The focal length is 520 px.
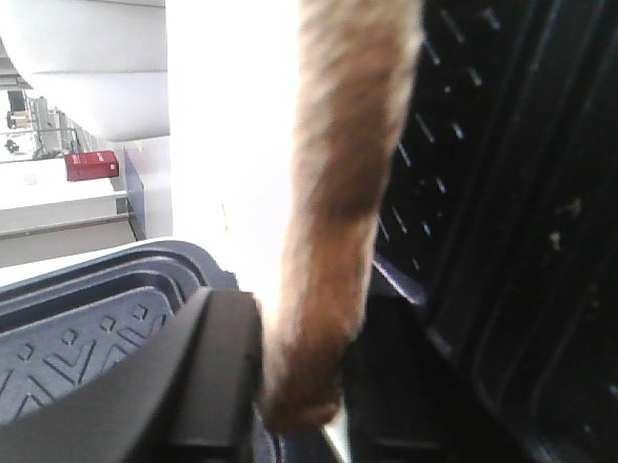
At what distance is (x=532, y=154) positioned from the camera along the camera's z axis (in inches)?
3.68

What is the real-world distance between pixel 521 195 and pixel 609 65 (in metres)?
0.027

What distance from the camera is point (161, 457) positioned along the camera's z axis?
2.92 inches

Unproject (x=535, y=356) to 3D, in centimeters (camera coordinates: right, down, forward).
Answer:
(4.4, 2.4, 10.4)

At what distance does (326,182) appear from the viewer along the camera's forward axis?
0.287 ft

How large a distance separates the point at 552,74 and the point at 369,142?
1.28 inches

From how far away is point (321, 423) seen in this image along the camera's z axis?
104mm

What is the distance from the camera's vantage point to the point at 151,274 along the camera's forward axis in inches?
8.28

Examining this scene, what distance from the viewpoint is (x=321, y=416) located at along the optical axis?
0.336 ft

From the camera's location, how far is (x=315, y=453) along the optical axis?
0.491 feet

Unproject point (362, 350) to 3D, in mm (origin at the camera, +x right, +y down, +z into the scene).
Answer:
(10, 22, 97)

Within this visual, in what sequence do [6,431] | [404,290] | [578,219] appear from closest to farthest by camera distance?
[6,431] < [578,219] < [404,290]

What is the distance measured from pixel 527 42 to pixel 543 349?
0.186 ft

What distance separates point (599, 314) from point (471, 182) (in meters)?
0.034

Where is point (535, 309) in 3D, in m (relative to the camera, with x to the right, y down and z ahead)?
(0.043, 0.015, 0.101)

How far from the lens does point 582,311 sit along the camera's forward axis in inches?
3.62

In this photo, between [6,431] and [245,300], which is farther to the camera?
[245,300]

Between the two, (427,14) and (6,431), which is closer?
(6,431)

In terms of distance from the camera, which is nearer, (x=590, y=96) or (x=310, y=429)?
(x=590, y=96)

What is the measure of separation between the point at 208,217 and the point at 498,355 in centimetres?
38.5

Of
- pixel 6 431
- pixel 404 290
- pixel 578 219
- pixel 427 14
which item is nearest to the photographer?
pixel 6 431

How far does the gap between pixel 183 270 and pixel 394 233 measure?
0.345ft

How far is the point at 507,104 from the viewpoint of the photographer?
0.096 m
